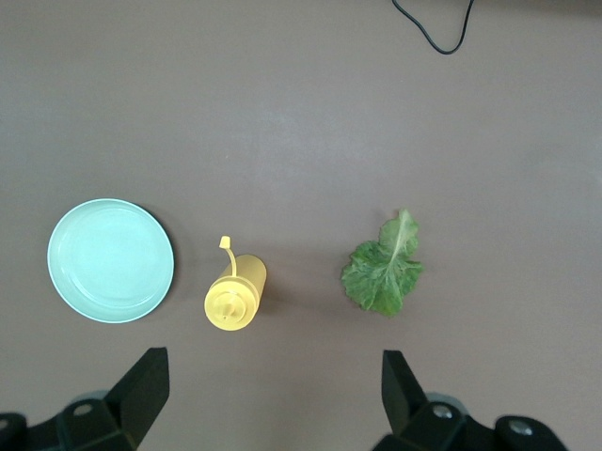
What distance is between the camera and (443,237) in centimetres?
58.4

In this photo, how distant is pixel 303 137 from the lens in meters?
0.57

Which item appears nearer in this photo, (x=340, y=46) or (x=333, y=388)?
(x=340, y=46)

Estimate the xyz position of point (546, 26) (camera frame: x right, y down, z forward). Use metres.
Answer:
(0.369, -0.306, 0.549)

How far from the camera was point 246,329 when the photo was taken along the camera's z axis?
601 millimetres

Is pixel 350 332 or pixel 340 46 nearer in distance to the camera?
pixel 340 46

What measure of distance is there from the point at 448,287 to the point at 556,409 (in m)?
0.29

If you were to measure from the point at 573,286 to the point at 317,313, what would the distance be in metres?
0.42

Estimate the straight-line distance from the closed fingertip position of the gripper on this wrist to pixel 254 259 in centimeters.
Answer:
40.8

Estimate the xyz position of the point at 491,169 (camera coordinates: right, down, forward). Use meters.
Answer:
(0.297, -0.091, 0.572)

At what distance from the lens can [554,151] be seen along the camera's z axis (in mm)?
568

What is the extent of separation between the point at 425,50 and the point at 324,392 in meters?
0.57

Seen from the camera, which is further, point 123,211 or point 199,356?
point 199,356

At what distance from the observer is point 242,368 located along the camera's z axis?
608 millimetres

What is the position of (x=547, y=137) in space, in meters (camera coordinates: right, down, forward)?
(0.384, -0.141, 0.566)

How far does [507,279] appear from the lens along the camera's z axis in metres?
0.59

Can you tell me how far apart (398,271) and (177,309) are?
36.4 cm

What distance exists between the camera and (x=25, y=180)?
1.893 ft

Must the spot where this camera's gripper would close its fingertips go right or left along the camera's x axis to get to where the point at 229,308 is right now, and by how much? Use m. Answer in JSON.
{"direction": "left", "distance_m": 0.074}

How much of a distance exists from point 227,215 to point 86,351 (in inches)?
13.19

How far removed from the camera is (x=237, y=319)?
16.39 inches

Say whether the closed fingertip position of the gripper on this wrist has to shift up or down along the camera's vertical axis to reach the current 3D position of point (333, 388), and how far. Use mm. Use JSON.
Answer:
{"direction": "down", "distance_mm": 212}

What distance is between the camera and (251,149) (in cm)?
57.0

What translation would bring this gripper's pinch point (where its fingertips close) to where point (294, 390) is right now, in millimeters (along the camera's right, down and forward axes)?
(-4, 216, 448)

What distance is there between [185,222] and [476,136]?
47.8 centimetres
